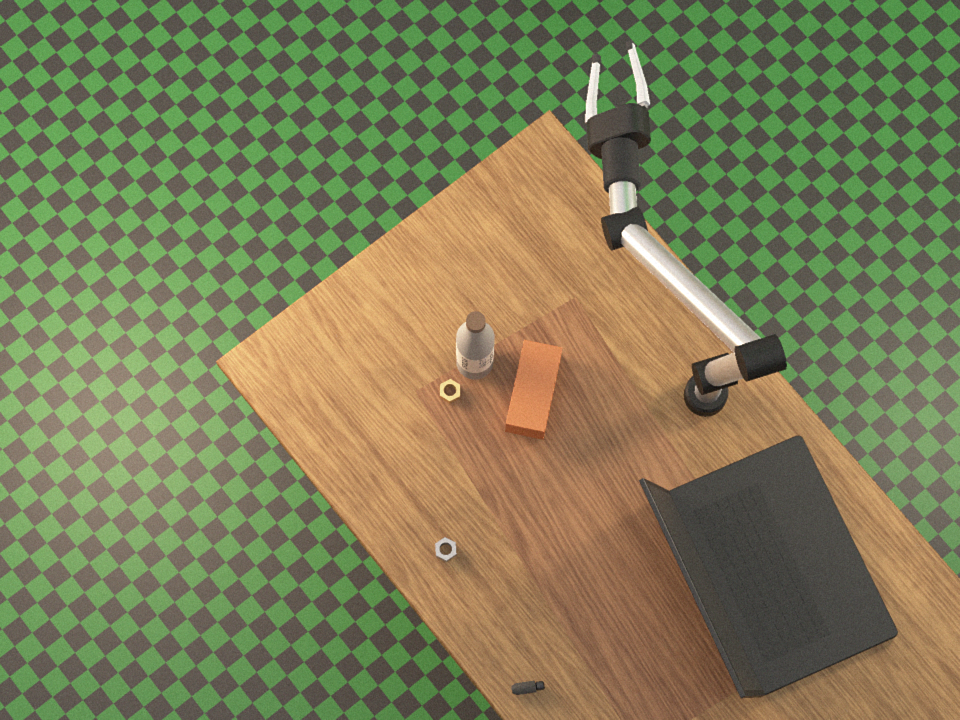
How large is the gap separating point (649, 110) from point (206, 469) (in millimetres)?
1148

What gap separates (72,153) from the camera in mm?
4274

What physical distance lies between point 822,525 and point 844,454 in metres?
0.13

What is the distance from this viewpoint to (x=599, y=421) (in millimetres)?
3422

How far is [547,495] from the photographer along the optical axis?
11.118 ft

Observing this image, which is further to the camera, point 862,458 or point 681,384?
point 862,458

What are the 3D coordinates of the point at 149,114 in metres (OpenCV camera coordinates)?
(-0.668, -0.496, 4.298)

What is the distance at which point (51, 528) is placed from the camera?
406.7cm

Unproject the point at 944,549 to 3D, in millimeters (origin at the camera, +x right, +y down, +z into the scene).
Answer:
(890, 363, 4071)

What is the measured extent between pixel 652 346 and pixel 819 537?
0.41 m

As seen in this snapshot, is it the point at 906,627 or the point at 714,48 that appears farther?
the point at 714,48

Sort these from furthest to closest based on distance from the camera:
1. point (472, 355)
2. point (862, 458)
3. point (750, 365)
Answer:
point (862, 458), point (472, 355), point (750, 365)

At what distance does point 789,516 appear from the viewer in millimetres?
3371

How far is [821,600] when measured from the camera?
333.5 cm

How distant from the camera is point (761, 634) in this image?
10.888 feet

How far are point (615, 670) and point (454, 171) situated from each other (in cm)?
131.5

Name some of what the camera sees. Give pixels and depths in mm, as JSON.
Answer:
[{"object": "nut", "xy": [446, 385], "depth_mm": 3423}, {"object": "bottle", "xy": [475, 347], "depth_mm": 3287}]

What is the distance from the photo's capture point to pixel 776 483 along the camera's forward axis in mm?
3385
